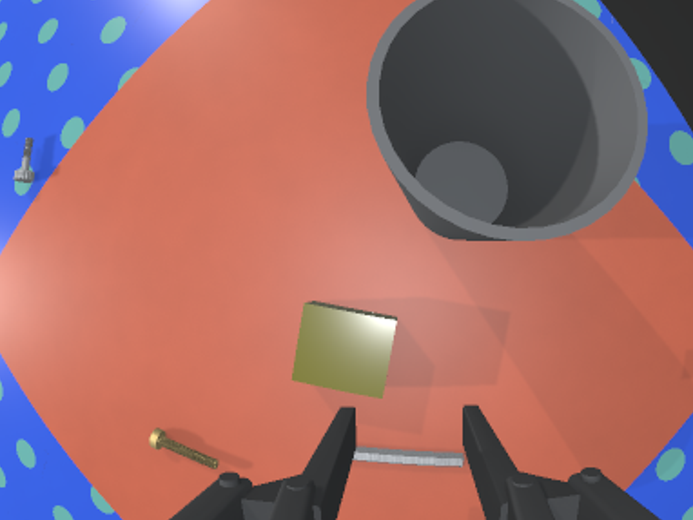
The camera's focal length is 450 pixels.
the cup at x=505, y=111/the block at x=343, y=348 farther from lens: the block
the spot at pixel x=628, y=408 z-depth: 191 mm
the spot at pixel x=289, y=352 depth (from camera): 215 mm
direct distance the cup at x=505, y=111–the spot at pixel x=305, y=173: 101 mm
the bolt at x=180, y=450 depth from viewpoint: 212 mm
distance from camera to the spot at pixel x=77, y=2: 251 mm
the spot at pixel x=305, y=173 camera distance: 219 mm
